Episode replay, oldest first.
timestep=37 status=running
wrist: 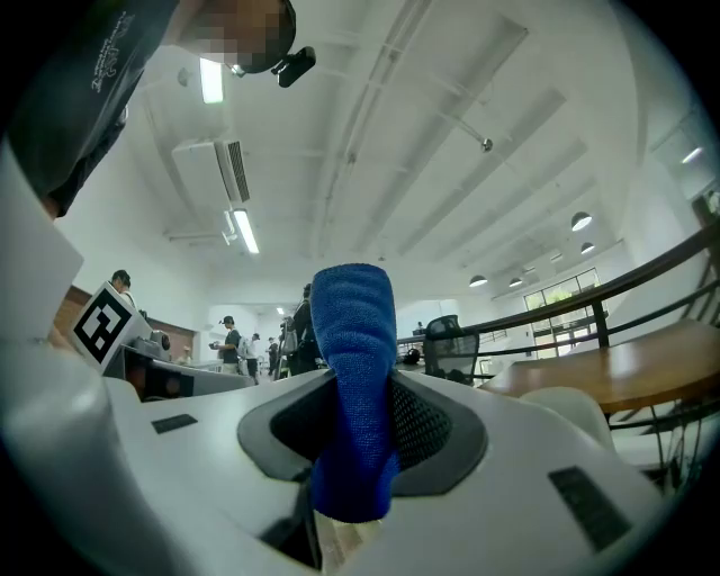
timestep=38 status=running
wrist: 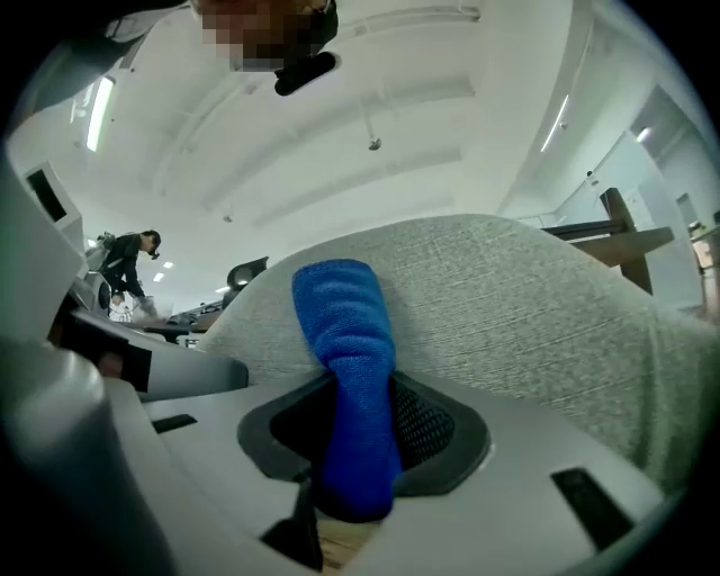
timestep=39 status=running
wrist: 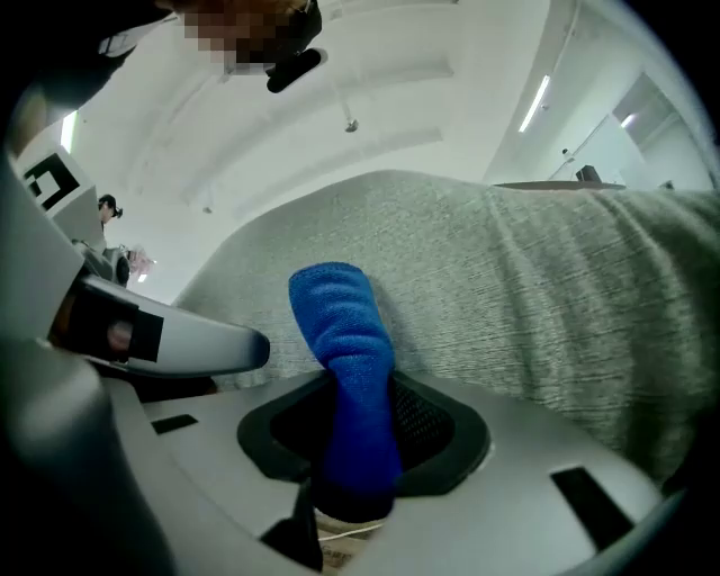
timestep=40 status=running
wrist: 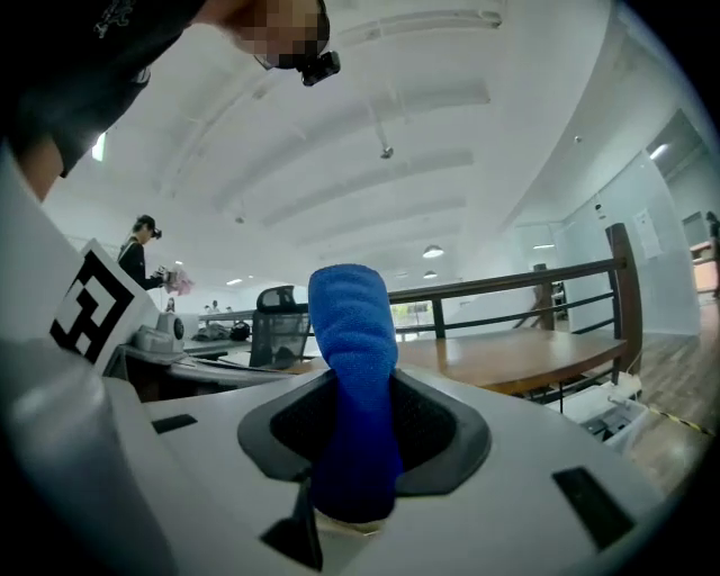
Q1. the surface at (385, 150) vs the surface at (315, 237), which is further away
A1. The surface at (315, 237)

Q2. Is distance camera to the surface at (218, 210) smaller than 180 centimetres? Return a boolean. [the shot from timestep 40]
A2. False

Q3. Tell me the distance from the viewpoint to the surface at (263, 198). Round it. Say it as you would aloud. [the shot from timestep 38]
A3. Three hundred twenty centimetres

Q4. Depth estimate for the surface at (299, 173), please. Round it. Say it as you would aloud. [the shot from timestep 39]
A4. Three hundred eight centimetres

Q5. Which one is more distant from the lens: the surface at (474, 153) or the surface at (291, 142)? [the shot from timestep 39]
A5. The surface at (291, 142)

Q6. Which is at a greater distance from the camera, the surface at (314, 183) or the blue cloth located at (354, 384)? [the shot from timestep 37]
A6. The surface at (314, 183)

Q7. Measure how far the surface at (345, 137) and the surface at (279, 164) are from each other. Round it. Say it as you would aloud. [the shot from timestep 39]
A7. One hundred thirty-seven centimetres

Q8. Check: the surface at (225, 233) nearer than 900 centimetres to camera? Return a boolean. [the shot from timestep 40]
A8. True

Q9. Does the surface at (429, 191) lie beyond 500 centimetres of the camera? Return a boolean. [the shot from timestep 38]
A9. False

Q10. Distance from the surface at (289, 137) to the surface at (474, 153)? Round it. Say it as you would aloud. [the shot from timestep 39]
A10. Three hundred centimetres

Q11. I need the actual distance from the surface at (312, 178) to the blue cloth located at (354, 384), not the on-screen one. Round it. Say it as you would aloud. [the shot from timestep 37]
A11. Two hundred ninety-eight centimetres

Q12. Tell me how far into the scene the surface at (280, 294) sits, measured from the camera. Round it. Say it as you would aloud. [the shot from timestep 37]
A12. Four hundred five centimetres

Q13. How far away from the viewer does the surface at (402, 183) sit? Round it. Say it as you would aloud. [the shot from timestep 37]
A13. Two hundred seventy-five centimetres

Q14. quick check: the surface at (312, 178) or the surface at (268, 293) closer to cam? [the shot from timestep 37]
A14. The surface at (312, 178)

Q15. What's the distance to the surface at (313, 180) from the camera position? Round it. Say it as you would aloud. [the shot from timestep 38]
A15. Three hundred seven centimetres

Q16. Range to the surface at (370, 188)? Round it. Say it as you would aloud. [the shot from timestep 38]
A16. Three hundred forty-five centimetres

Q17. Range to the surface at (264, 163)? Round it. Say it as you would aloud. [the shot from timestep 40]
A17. Two hundred thirty-six centimetres

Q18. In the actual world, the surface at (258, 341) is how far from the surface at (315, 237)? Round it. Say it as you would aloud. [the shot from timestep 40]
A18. Four hundred sixty-three centimetres

